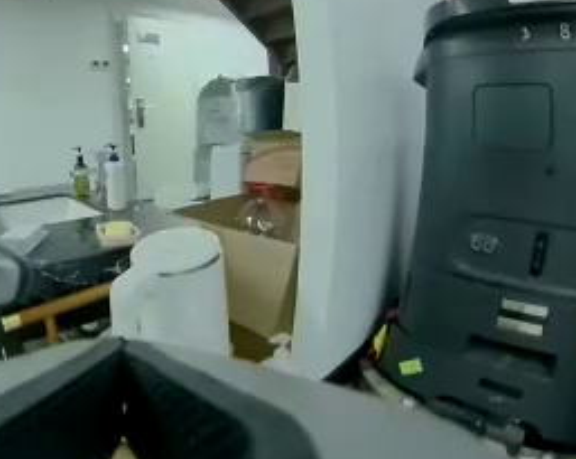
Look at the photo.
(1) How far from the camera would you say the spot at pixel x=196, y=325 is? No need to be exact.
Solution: roughly 462 millimetres
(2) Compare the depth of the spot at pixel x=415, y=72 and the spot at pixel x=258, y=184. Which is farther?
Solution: the spot at pixel x=258, y=184
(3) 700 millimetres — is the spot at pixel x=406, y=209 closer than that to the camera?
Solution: nope
